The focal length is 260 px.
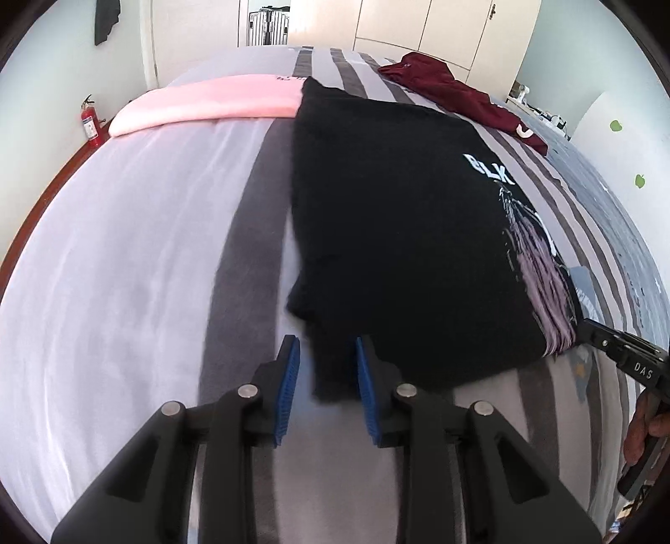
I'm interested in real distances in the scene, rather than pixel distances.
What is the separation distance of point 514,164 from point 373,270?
1.235 feet

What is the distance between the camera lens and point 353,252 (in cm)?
15.3

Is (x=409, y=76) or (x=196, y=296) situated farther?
(x=409, y=76)

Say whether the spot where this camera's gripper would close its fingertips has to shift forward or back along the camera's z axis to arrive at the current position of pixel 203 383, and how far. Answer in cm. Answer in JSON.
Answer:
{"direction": "back", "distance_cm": 2.3}

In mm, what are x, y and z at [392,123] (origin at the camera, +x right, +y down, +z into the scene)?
(73, -171, 253)

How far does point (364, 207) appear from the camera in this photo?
174 millimetres

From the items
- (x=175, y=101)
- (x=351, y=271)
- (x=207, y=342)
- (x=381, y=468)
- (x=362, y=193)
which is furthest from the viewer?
(x=175, y=101)

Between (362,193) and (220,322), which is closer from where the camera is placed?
(220,322)

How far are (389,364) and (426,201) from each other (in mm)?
139

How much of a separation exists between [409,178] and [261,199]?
121 millimetres

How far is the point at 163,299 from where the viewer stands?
129mm

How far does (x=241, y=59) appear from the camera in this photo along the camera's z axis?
0.49 m

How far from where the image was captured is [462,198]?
0.20 metres

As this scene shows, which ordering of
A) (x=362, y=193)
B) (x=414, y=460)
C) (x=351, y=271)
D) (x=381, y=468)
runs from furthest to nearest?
(x=362, y=193) → (x=351, y=271) → (x=381, y=468) → (x=414, y=460)

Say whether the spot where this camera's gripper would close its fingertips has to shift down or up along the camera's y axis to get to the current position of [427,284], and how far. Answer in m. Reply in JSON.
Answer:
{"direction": "up", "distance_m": 0.028}

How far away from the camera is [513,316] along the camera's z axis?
141 mm

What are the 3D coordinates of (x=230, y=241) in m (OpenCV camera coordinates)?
(-0.064, -0.020, 0.157)

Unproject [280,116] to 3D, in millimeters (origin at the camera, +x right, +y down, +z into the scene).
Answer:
(-59, -191, 269)

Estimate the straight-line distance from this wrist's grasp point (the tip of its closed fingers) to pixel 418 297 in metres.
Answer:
0.06

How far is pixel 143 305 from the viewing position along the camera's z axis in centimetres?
12.4

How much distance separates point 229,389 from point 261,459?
0.04 m

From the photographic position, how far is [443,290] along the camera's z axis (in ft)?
0.48

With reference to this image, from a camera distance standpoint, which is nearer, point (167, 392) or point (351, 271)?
point (167, 392)

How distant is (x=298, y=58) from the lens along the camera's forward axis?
0.51 meters

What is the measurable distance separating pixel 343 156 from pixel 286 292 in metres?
0.13

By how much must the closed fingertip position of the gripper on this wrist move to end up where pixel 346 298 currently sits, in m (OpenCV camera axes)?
(0.010, -0.021, 0.008)

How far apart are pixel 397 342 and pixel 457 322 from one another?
41 mm
